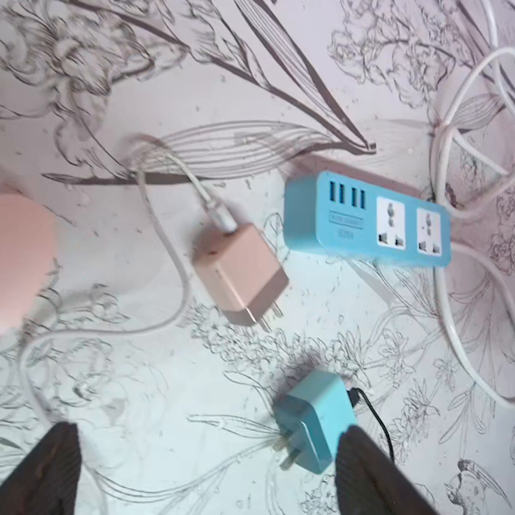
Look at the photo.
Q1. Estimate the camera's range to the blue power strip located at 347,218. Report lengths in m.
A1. 0.278 m

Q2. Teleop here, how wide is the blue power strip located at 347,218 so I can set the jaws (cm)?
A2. 5.2 cm

